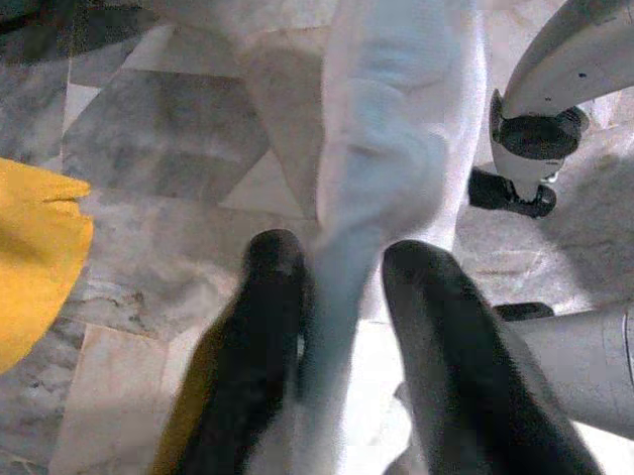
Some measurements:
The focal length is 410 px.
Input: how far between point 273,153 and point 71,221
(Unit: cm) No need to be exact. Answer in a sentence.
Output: That's roughly 40 cm.
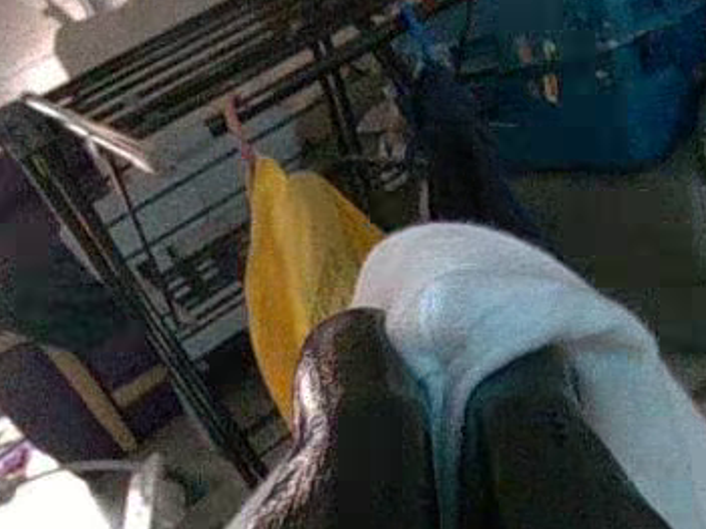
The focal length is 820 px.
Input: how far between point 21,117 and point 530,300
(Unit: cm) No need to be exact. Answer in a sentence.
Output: That's roughly 120 cm.
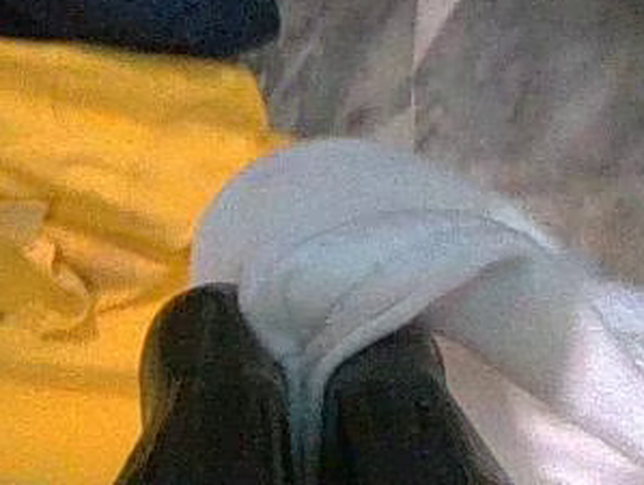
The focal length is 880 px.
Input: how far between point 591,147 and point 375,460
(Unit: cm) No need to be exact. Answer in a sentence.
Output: That's roughly 93 cm.
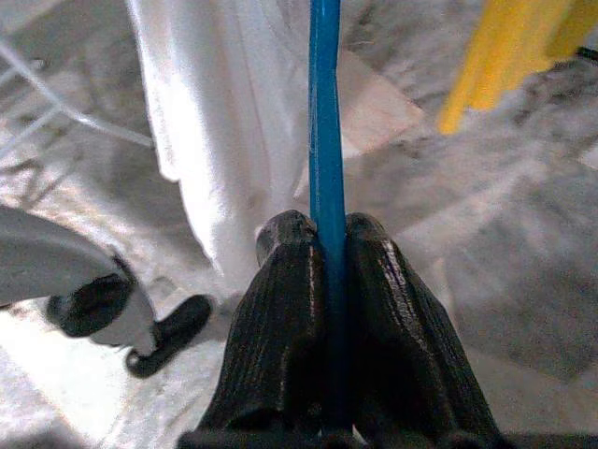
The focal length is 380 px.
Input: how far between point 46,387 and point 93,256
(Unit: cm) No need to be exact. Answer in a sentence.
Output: That's roughly 50 cm.
